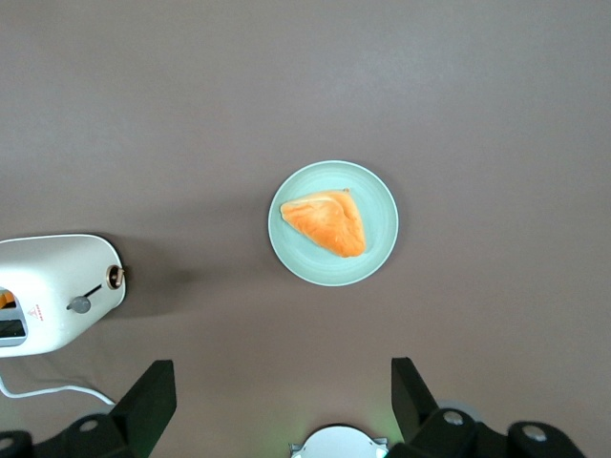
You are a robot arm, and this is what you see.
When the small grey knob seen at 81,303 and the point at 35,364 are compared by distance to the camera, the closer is the small grey knob seen at 81,303.
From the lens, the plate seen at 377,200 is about fifty-seven centimetres away.
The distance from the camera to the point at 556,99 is fifty-three centimetres.
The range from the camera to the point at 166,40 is fifty-three centimetres.
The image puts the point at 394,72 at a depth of fifty-three centimetres.
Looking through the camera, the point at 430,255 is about sixty centimetres away.
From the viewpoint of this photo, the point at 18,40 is fifty-four centimetres away.
